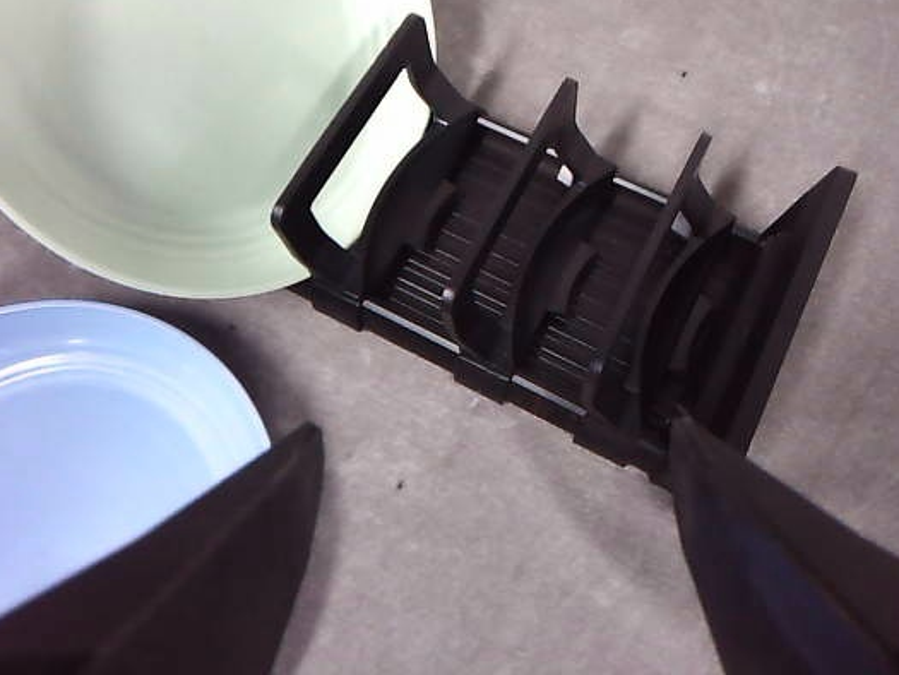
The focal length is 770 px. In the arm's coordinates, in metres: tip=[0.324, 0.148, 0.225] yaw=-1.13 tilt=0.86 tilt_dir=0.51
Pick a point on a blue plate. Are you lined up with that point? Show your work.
Blue plate: pixel (86, 418)
Spot straight below the gripper: (527, 578)
Offset right in the image ≈ -0.180 m
Offset up in the image ≈ 0.059 m
Image right, in the arm's axes = (cos(yaw), sin(yaw)) = (cos(-1.13), sin(-1.13)) = (0.427, -0.904)
Image up, in the arm's axes = (-sin(yaw), cos(yaw)) = (0.904, 0.427)
Move = offset right * image right + offset up * image up = -0.180 * (0.427, -0.904) + 0.059 * (0.904, 0.427) = (-0.024, 0.188) m
New position = tip + move = (0.324, 0.148) + (-0.024, 0.188) = (0.300, 0.336) m
Distance to move = sqrt((-0.024)^2 + 0.188^2) = 0.190 m
Lined up (within 0.02 m)? 0.190 >= 0.02, so no
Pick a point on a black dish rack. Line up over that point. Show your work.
Black dish rack: pixel (591, 298)
Spot straight below the gripper: (527, 578)
Offset right in the image ≈ 0.029 m
Offset up in the image ≈ 0.110 m
Image right, in the arm's axes = (cos(yaw), sin(yaw)) = (cos(-1.13), sin(-1.13)) = (0.427, -0.904)
Image up, in the arm's axes = (-sin(yaw), cos(yaw)) = (0.904, 0.427)
Move = offset right * image right + offset up * image up = 0.029 * (0.427, -0.904) + 0.110 * (0.904, 0.427) = (0.112, 0.021) m
New position = tip + move = (0.324, 0.148) + (0.112, 0.021) = (0.436, 0.169) m
Distance to move = sqrt(0.112^2 + 0.021^2) = 0.114 m
Already lined up (within 0.02 m)? 0.114 >= 0.02, so no
